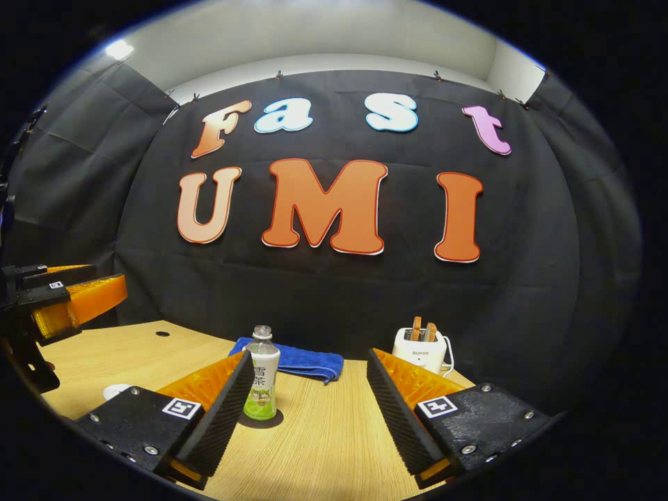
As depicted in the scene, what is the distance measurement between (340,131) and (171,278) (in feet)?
2.717

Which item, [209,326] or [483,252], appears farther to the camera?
[209,326]

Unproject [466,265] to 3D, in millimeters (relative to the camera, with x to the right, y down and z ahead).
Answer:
(353, 41, 516)

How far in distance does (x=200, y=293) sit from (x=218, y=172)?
1.569ft

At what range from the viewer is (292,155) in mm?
637

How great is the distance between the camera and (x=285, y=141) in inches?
25.85

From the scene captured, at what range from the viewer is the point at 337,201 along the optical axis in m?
0.581

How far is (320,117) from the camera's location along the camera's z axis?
663 millimetres

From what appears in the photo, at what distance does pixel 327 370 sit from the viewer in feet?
1.471

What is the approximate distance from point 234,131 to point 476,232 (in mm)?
936

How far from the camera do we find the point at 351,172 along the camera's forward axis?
593 mm

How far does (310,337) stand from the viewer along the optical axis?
0.575m

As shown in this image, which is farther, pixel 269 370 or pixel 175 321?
pixel 175 321

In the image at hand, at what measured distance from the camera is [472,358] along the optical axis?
48.0 cm

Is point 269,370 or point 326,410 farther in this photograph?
point 326,410

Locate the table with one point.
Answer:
(321, 444)

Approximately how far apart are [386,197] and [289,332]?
1.642ft

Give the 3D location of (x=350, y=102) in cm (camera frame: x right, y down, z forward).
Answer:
(8.2, -62.9, 66.5)
